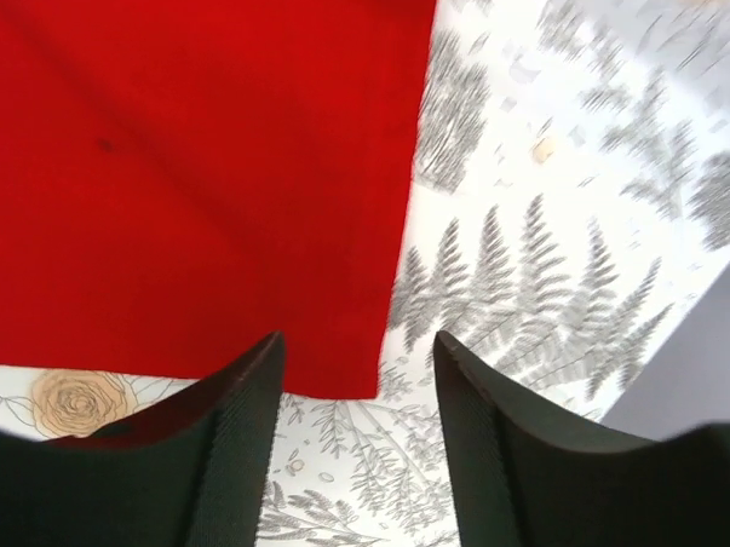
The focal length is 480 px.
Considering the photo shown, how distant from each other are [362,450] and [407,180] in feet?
0.429

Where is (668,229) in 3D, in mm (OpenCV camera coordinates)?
(139, -20, 217)

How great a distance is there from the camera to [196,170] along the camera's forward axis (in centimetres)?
17.1

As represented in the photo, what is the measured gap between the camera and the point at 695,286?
23.1cm

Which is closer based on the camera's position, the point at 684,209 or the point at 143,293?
the point at 143,293

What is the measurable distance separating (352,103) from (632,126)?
117 mm

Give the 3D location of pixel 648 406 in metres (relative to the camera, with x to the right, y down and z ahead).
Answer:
(0.152, 0.071, 0.253)

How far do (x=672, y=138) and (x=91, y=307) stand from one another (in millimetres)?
247

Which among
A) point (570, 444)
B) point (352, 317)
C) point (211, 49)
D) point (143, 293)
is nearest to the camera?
point (570, 444)

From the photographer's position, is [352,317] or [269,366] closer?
[269,366]

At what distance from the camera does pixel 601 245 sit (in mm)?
213

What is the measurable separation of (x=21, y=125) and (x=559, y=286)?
0.219 m

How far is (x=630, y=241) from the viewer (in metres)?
0.215

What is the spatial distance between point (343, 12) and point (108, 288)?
0.133 metres

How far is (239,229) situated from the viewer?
0.182m

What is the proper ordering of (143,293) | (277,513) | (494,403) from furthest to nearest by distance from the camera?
(277,513) → (143,293) → (494,403)

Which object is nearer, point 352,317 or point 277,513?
point 352,317

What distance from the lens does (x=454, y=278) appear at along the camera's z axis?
0.676ft

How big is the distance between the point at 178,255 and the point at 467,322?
0.126 meters

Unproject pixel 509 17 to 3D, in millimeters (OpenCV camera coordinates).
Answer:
(53, -93, 173)

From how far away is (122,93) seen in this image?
6.21 inches

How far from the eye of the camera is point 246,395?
0.100 metres

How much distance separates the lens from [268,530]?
0.236 meters
